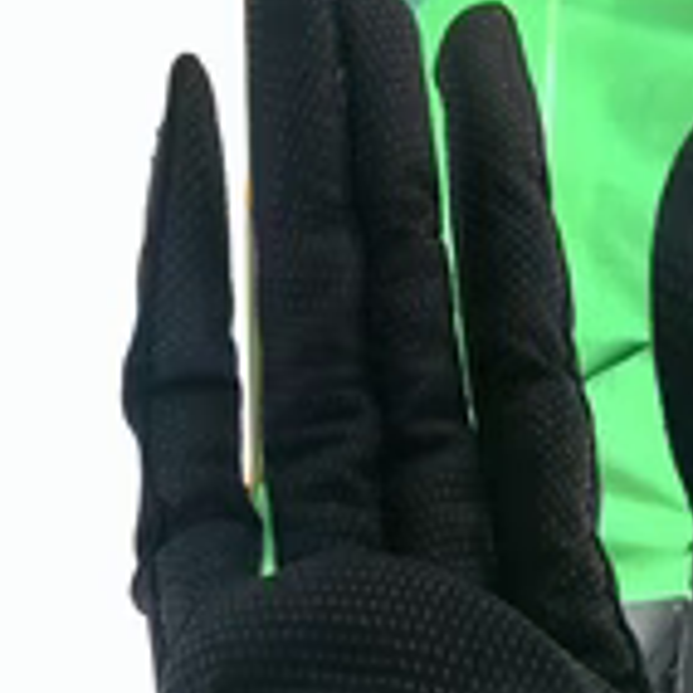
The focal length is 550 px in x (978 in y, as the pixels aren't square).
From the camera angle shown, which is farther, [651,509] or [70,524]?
[651,509]

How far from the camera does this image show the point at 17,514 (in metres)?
0.19

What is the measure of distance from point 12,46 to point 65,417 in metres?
0.08

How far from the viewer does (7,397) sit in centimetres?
18.4

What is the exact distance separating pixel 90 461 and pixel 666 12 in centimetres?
137.8

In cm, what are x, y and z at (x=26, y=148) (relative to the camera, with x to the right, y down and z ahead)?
(-10.6, -3.7, 18.9)

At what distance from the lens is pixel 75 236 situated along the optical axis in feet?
0.71

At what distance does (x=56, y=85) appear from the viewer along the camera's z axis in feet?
0.66

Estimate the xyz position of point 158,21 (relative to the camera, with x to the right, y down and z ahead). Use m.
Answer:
(-0.093, -0.091, 0.279)

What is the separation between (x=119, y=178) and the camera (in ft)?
0.81

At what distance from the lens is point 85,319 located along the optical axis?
0.23m

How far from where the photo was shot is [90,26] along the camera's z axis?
0.22 m

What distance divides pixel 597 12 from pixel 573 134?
16.6 cm

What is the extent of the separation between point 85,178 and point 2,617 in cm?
9.3

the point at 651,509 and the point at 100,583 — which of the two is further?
the point at 651,509

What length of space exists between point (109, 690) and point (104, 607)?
22 mm

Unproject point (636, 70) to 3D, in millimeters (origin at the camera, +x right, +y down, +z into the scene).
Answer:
(683, -364, 1232)

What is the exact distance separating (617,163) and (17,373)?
4.365 feet

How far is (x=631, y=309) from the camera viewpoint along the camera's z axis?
50.41 inches

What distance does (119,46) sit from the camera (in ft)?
0.80
